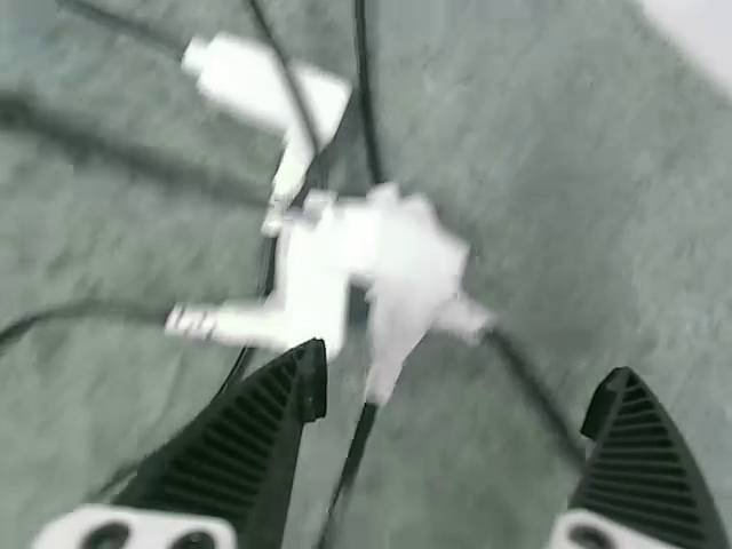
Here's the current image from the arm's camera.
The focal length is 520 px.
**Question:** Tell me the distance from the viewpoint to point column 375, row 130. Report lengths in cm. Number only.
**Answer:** 21.8

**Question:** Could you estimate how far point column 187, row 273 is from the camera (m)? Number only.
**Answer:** 0.202

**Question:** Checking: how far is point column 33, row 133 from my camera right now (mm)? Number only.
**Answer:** 190

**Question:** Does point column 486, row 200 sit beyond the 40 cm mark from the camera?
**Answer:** No

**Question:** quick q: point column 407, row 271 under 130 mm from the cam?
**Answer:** No

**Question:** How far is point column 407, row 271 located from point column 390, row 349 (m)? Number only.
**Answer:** 0.031

